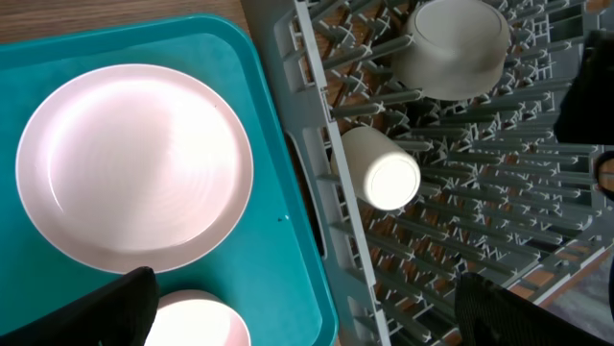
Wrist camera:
Question: From the camera's view, which side of the beige cup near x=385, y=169, left or right, is nearer to the gripper?
Answer: left

Question: Which direction, right or left, do you sweep the beige cup to get it farther from the gripper, as the camera sees it?
Answer: right

